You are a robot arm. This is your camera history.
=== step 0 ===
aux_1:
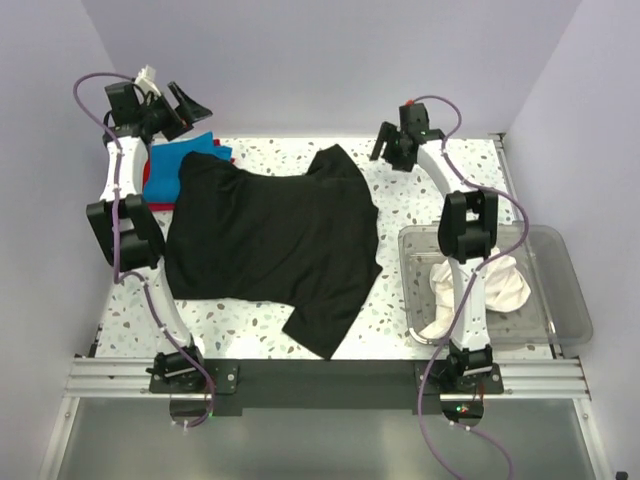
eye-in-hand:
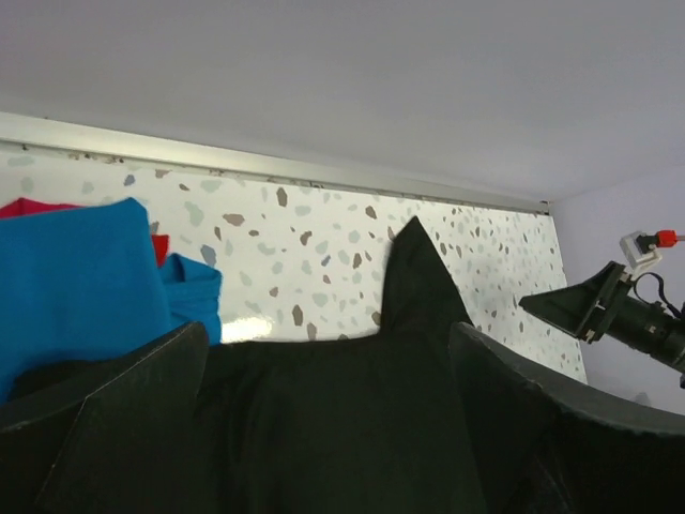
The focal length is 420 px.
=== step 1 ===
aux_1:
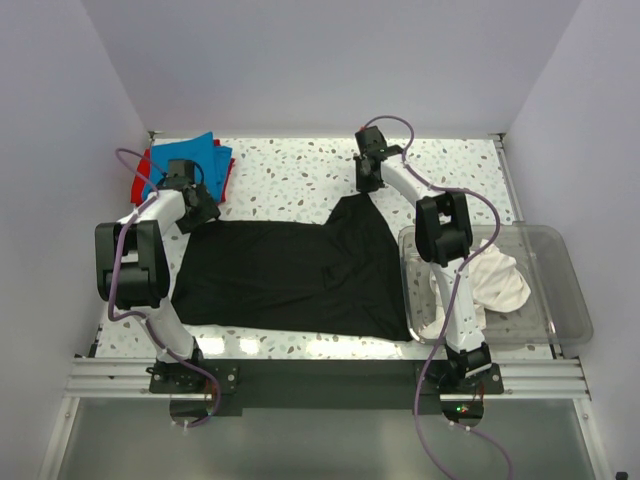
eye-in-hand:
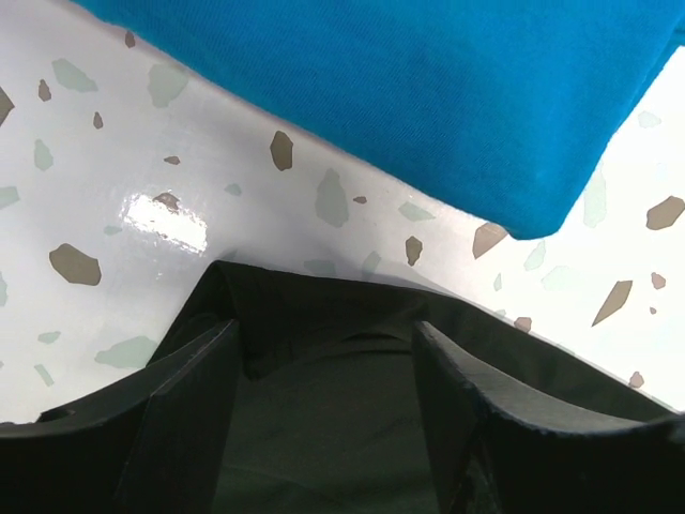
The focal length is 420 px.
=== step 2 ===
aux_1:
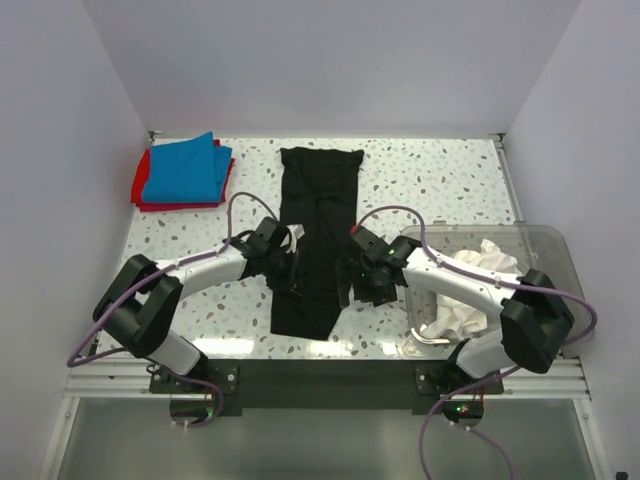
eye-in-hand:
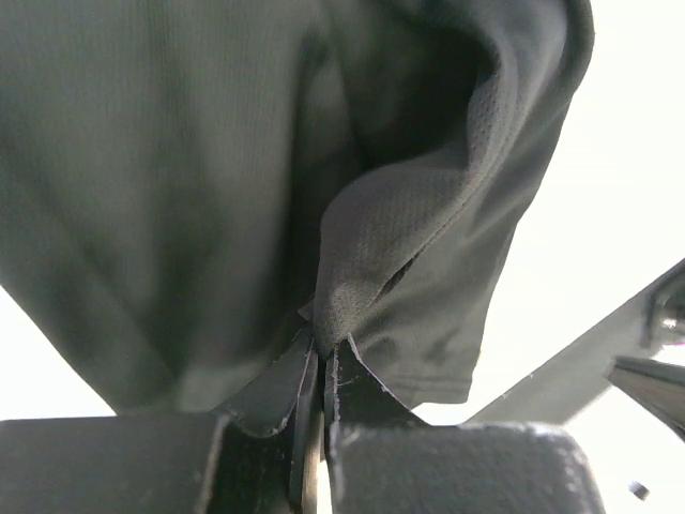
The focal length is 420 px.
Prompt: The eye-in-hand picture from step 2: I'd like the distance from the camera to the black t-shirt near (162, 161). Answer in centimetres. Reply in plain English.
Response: The scene depth at the black t-shirt near (162, 161) is 11.4 cm.

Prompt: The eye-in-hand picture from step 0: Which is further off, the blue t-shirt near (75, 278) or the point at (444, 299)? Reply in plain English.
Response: Comparing the blue t-shirt near (75, 278) with the point at (444, 299), the object at greater depth is the point at (444, 299).

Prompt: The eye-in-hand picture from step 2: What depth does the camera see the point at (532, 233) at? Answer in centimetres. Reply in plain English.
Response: The point at (532, 233) is at a depth of 22.3 cm.

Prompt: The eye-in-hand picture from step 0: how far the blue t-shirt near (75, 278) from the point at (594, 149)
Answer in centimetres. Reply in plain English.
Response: distance from the blue t-shirt near (75, 278) to the point at (594, 149) is roughly 67.2 cm

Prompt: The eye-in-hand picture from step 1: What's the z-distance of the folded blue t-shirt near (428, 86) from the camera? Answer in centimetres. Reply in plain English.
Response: The distance from the camera to the folded blue t-shirt near (428, 86) is 8.6 cm.

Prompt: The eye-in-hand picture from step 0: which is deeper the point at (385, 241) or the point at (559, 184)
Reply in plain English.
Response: Of the point at (385, 241) and the point at (559, 184), the more distant from the viewpoint is the point at (559, 184).

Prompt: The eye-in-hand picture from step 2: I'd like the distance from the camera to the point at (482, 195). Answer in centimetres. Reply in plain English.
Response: The distance from the camera to the point at (482, 195) is 16.8 cm.

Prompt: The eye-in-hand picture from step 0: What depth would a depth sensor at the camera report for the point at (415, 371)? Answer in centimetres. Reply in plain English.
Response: The scene depth at the point at (415, 371) is 49.8 cm.

